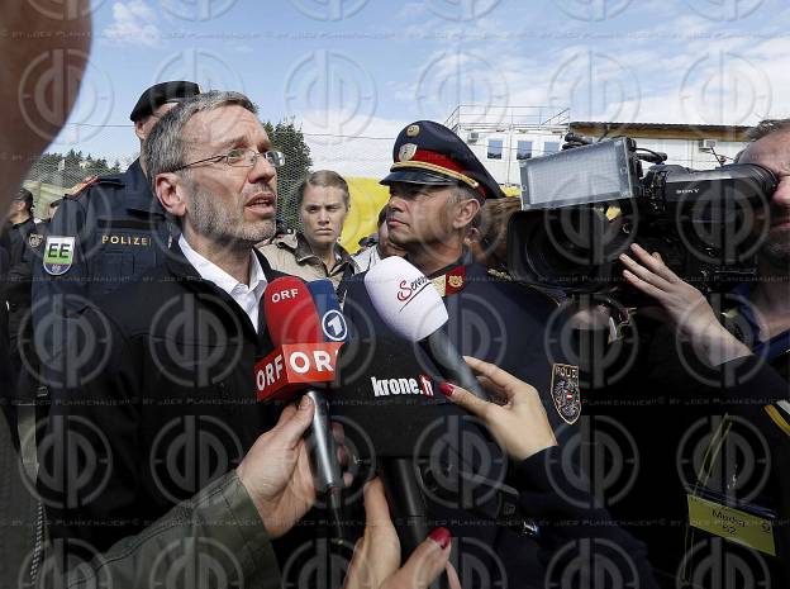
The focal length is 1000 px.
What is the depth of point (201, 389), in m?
1.23
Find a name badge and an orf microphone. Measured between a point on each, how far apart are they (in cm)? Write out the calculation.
Name badge: at (732, 525), depth ≈ 129.7 cm
Orf microphone: at (301, 373), depth ≈ 100.3 cm
Difference in the image plane ≈ 57.5 cm
Depth difference = 129.7 - 100.3 = 29.4 cm
Distance = √(difference in the image plane² + depth difference²) = √(57.5² + 29.4²) = 64.6 cm
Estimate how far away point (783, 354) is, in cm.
131.2
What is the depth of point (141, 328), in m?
1.23
